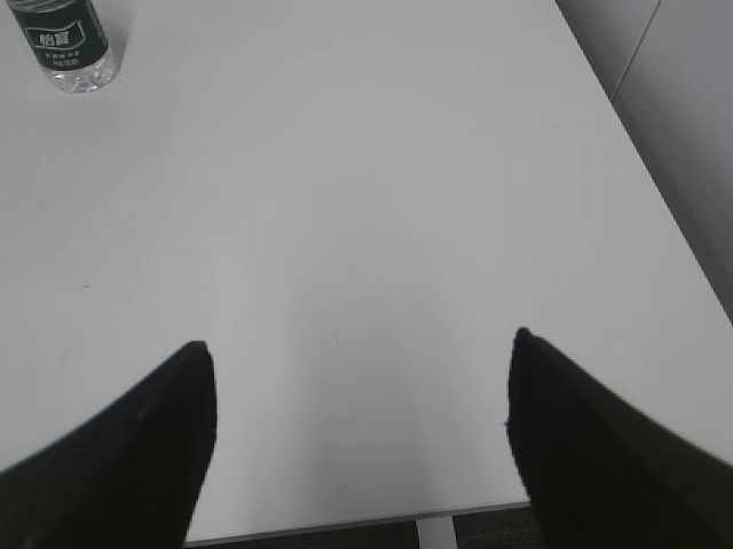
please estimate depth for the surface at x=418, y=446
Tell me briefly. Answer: 33.2 centimeters.
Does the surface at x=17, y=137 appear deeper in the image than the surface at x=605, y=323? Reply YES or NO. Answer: YES.
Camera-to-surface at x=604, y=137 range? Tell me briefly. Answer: Maybe 49.6 centimeters.
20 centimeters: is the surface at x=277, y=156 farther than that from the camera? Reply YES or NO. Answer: YES.
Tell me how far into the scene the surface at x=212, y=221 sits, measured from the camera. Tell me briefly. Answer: The depth is 42.1 centimeters.
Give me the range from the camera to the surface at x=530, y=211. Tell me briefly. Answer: The camera is 44.2 centimeters from the surface at x=530, y=211.
